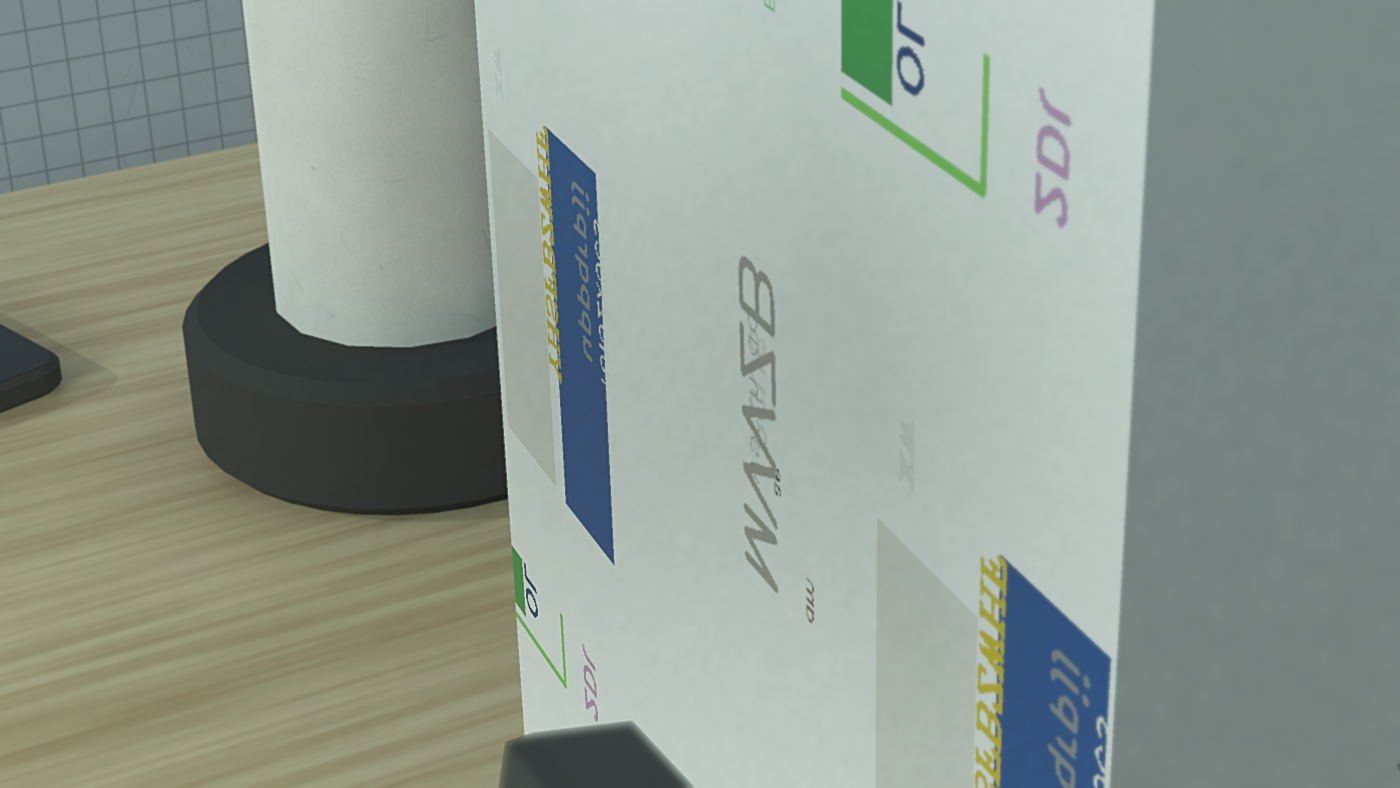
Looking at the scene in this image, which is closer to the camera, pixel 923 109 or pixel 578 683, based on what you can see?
pixel 923 109

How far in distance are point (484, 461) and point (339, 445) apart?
34mm

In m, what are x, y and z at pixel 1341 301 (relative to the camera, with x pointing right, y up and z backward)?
(0.057, 0.008, -0.226)

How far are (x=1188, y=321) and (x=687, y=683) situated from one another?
0.148 metres

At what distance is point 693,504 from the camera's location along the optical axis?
33.6cm

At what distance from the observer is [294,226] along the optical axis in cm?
59.7

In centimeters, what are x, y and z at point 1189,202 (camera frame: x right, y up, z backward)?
(4.2, 1.6, -21.5)

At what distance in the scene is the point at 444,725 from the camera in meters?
0.520

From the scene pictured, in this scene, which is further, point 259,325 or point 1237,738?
point 259,325

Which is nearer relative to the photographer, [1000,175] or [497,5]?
[1000,175]

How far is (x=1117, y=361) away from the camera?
0.728ft

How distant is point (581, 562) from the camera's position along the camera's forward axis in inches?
15.36

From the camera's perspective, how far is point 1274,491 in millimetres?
232

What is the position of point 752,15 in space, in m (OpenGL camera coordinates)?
(0.006, 0.043, -0.284)

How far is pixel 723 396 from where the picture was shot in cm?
31.7

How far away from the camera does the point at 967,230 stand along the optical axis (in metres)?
0.244

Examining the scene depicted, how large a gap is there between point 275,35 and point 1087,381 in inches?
15.00

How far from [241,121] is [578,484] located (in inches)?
28.10

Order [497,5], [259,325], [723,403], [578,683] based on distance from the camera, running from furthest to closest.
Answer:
1. [259,325]
2. [578,683]
3. [497,5]
4. [723,403]

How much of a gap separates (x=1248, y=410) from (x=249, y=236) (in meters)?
0.562

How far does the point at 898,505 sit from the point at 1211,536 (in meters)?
0.049

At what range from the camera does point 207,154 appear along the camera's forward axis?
2.685ft

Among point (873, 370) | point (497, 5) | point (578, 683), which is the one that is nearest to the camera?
point (873, 370)
